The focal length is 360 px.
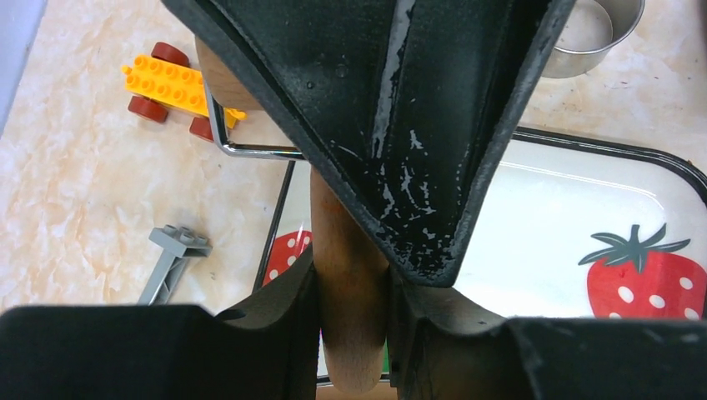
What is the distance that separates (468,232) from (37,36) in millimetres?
477

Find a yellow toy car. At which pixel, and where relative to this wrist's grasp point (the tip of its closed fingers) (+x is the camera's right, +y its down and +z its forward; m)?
(171,83), offset (-0.147, -0.110, 0.130)

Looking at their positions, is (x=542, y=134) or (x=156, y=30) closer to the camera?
(x=542, y=134)

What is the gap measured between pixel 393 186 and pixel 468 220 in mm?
18

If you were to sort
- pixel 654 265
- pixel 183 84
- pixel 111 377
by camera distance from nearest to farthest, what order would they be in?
pixel 111 377 < pixel 654 265 < pixel 183 84

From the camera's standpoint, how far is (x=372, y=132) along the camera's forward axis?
0.066m

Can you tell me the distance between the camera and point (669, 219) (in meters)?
0.218

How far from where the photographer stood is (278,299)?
3.36 inches

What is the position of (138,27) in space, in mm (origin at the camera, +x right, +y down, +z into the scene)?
(-206, -161, 333)

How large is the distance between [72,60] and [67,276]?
8.10 inches

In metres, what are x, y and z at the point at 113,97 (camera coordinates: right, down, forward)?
(-0.224, -0.093, 0.325)

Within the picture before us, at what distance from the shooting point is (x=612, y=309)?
21.7cm

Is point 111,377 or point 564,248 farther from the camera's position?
point 564,248

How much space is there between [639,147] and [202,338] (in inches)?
10.99

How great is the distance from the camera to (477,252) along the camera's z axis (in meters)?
0.239

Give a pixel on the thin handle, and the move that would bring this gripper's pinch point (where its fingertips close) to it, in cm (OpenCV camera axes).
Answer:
(348, 250), offset (-0.3, -0.6, -5.1)

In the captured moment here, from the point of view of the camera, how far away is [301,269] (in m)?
0.109

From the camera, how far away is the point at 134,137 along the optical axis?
0.313 metres

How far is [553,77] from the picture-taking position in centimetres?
24.6
